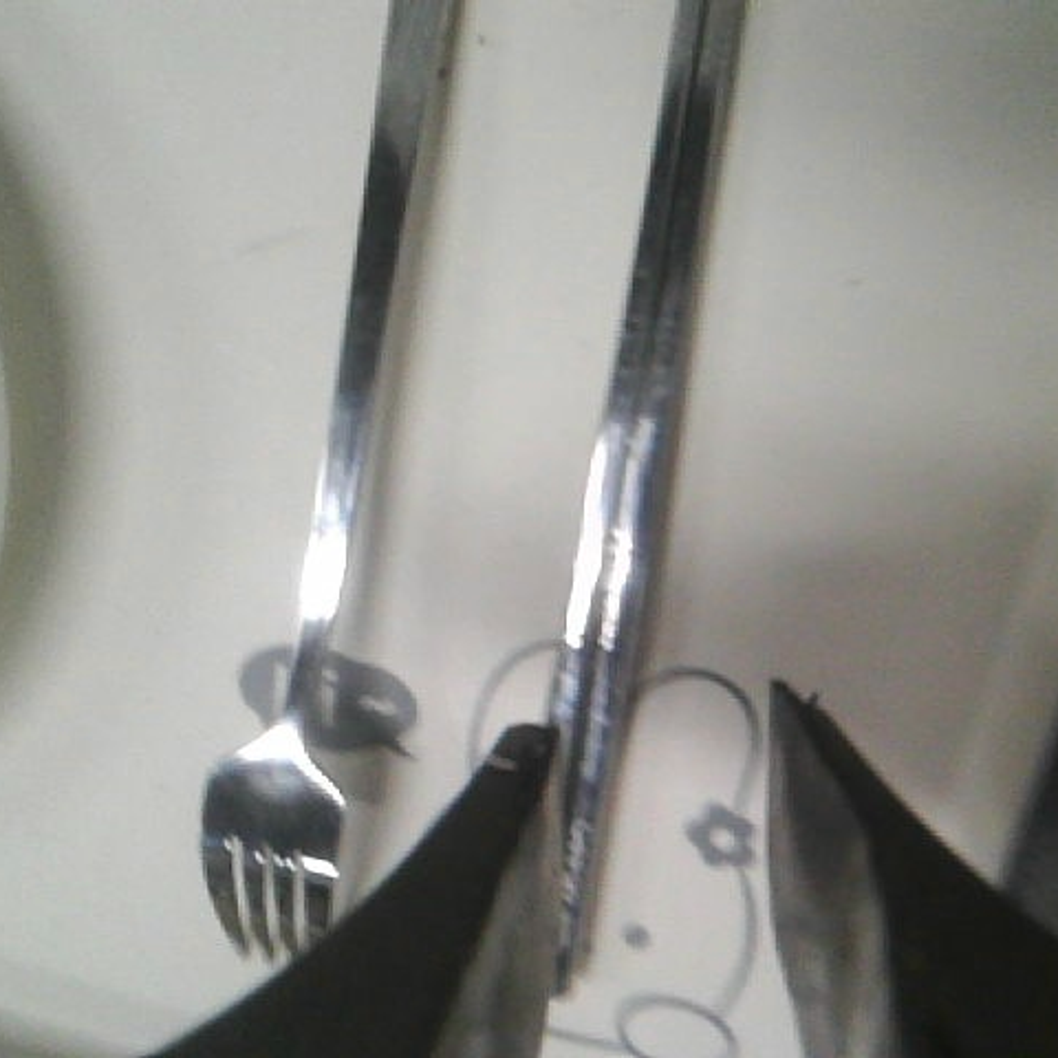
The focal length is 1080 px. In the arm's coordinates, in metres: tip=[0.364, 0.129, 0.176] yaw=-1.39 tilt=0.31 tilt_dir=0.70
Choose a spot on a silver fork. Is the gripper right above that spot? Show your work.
Silver fork: pixel (272, 810)
Going straight down, the gripper lands at: (731, 669)
Error right in the image ≈ -0.076 m
Error up in the image ≈ -0.023 m
Image right, in the arm's axes = (cos(yaw), sin(yaw)) = (cos(-1.39), sin(-1.39)) = (0.180, -0.984)
Image up, in the arm's axes = (-sin(yaw), cos(yaw)) = (0.984, 0.180)
Move = error right × image right + error up × image up = -0.076 × (0.180, -0.984) + (-0.023) × (0.984, 0.180) = (-0.036, 0.071) m
Target = tip + move = (0.364, 0.129) + (-0.036, 0.071) = (0.328, 0.200) m
Distance to move = √((-0.036)² + 0.071²) = 0.080 m
Lined up (within 0.02 m)? 0.080 ≥ 0.02, so no
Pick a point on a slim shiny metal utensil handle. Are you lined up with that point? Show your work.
Slim shiny metal utensil handle: pixel (629, 472)
Going straight down, the gripper lands at: (731, 669)
Error right in the image ≈ -0.015 m
Error up in the image ≈ 0.032 m
Image right, in the arm's axes = (cos(yaw), sin(yaw)) = (cos(-1.39), sin(-1.39)) = (0.180, -0.984)
Image up, in the arm's axes = (-sin(yaw), cos(yaw)) = (0.984, 0.180)
Move = error right × image right + error up × image up = -0.015 × (0.180, -0.984) + 0.032 × (0.984, 0.180) = (0.029, 0.021) m
Target = tip + move = (0.364, 0.129) + (0.029, 0.021) = (0.393, 0.150) m
Distance to move = √(0.029² + 0.021²) = 0.036 m
Lined up (within 0.02 m)? 0.036 ≥ 0.02, so no
